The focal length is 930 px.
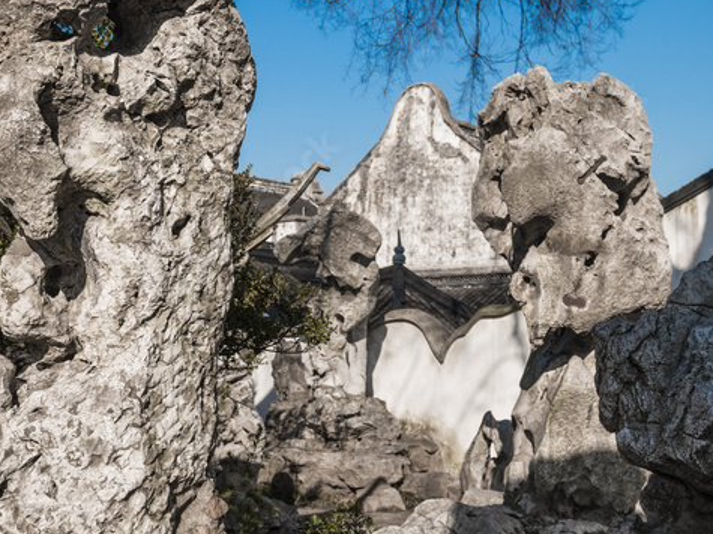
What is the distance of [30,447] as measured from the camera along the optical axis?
3.11m

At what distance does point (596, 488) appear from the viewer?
538 centimetres

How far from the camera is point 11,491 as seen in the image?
10.2ft

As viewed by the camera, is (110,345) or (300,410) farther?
(300,410)

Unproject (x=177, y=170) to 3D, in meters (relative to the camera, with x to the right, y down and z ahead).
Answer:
(-0.64, -0.35, 3.34)

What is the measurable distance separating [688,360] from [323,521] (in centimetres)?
405

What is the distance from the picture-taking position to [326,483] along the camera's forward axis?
30.8ft

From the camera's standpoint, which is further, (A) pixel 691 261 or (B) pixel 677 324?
(A) pixel 691 261

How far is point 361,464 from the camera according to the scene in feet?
31.0

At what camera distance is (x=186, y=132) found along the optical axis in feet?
11.2

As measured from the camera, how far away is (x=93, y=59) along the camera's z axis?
3162 millimetres

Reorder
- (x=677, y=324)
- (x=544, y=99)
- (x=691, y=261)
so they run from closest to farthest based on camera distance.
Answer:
(x=677, y=324), (x=544, y=99), (x=691, y=261)

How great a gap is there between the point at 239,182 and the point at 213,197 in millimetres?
1992

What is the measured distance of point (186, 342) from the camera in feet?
10.9

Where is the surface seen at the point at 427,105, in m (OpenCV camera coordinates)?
(1.59, -3.64, 20.59)

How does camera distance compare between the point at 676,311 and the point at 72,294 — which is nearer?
the point at 676,311

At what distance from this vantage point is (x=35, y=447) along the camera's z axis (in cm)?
311

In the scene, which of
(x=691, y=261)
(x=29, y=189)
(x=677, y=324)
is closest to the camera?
(x=677, y=324)

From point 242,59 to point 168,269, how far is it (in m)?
0.87

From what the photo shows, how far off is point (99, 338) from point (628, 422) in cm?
176

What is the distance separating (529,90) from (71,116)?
4.15 meters

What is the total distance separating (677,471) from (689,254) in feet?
24.8

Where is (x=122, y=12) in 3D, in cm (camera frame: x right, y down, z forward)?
(-86, -94, 339)
